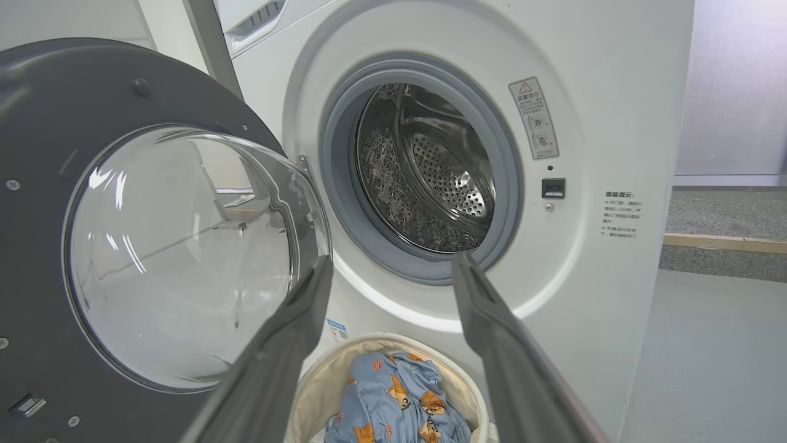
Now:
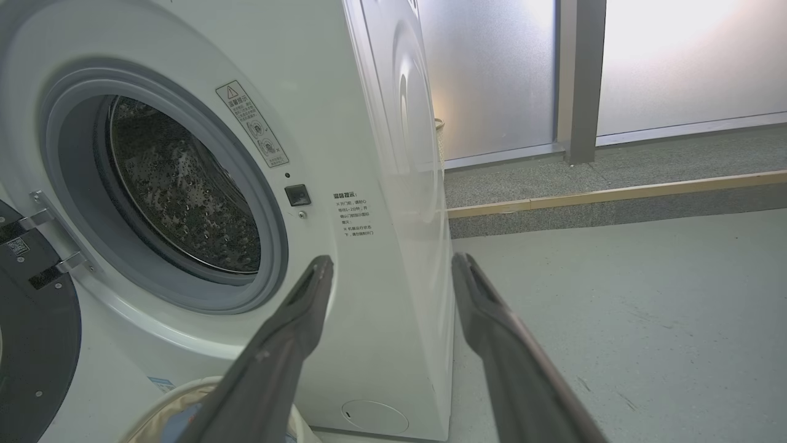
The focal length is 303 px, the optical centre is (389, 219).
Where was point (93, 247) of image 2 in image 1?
[333, 204]
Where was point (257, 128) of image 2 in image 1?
[537, 121]
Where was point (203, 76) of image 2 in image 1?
[500, 71]
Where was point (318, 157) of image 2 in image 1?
[604, 155]
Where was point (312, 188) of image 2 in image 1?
[574, 183]
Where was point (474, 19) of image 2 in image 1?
[700, 19]
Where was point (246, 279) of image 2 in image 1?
[439, 257]
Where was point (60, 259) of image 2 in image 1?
[309, 211]
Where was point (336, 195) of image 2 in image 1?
[608, 193]
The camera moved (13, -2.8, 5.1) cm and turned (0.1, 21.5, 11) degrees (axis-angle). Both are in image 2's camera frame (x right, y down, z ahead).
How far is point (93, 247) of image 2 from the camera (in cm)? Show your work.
Match in image 1: (333, 204)
Lens distortion: too large to triangulate
Estimated depth ≈ 42.6 cm
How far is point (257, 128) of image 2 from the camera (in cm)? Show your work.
Match in image 1: (537, 121)
Lens distortion: small
Corrected for the turn = (537, 121) rotated by (-0.1, -21.5, -11) degrees = (395, 117)
Shift in x = 395 - 257 = 138 px
Pixels from centre = 395 - 389 = 6 px
Depth = (focal length × move right - pixels from centre × move ahead) / shift = (303 × 13 - 6 × 5.1) / 138 = (3939 - 30.6) / 138 = 3908.4 / 138 = 28.3 cm
